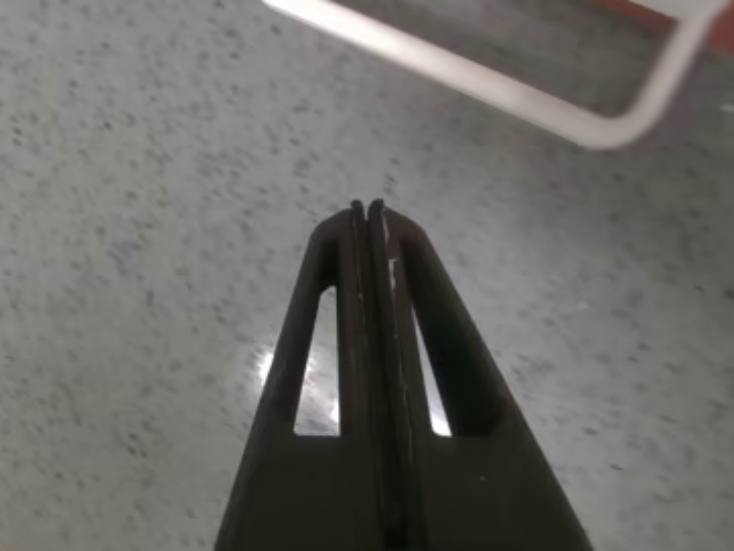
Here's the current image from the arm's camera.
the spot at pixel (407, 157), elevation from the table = 0 inches
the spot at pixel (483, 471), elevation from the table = 8 inches
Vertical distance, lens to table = 11 inches
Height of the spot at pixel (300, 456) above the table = 8 inches
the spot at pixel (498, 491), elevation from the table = 8 inches
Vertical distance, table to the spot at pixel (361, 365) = 7 inches
